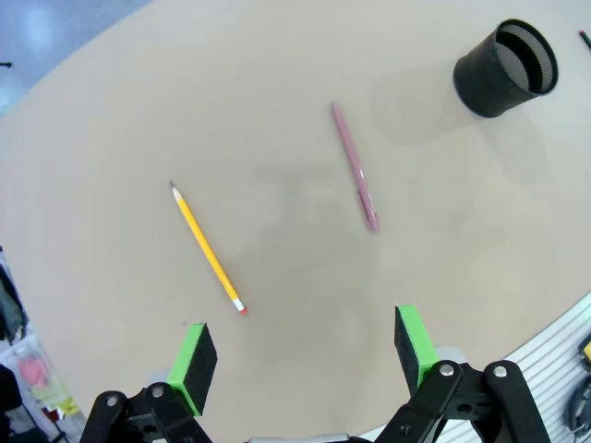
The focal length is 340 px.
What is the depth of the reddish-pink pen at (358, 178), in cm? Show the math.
Actual size ≈ 14.1 cm
Endpoints: (335, 103), (375, 230)
Size in pixels = √((375 − 335)² + (230 − 103)²) = 133 px
Depth = focal length × actual size ÷ size in pixels = 340 × 14.1 ÷ 133 = 36.0 cm
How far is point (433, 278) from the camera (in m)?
0.347
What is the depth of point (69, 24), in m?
1.253
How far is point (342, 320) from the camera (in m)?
0.351
